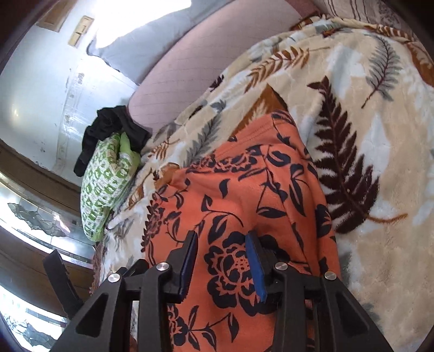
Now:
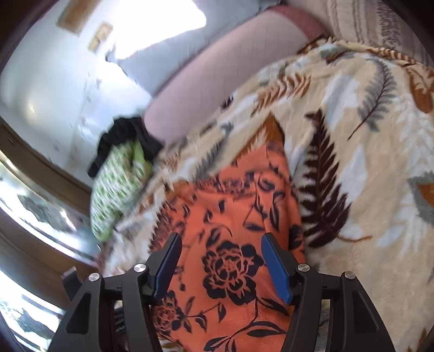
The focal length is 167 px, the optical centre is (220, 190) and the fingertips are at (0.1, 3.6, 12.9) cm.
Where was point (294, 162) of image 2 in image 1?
[304, 133]
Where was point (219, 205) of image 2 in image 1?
[220, 188]
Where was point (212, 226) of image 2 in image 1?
[214, 215]
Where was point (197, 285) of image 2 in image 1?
[200, 290]
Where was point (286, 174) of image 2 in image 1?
[299, 145]
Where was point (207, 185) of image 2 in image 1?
[202, 165]
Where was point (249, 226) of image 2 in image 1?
[265, 211]
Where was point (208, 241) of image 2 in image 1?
[210, 233]
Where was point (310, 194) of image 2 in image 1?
[329, 169]
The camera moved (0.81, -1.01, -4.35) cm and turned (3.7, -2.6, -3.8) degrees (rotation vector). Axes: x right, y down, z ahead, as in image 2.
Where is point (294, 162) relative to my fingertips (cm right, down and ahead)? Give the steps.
Same point in image 1: (304, 133)
Lens distortion: too large to triangulate
Estimated depth ≈ 21.1 cm
Right of the camera ≈ 10.1 cm
Down from the camera ≈ -3.9 cm
From the fingertips = (right, down, depth) - fingertips = (10.1, -3.9, 21.1) - (0.1, 3.6, 12.9) = (10.0, -7.5, 8.2) cm
Between the fingers? no
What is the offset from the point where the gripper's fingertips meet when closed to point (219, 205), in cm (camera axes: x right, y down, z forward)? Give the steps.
Same point in image 1: (220, 188)
Lens distortion: small
Corrected for the turn = (220, 188) rotated by (-3.7, 2.6, 3.8) degrees = (227, 199)
Parallax in x = 227 - 219 = 8 px, too small to triangulate
Estimated depth ≈ 21.8 cm
Right of the camera = (x - centre x) * depth / focal length = (219 - 220) * 21.8 / 167 = -0.1 cm
Down from the camera = (y - centre y) * depth / focal length = (205 - 190) * 21.8 / 167 = 2.0 cm
From the fingertips = (right, down, depth) - fingertips = (-0.1, 2.0, 21.8) - (0.1, 3.6, 12.9) = (-0.2, -1.6, 8.9) cm
Between the fingers? no
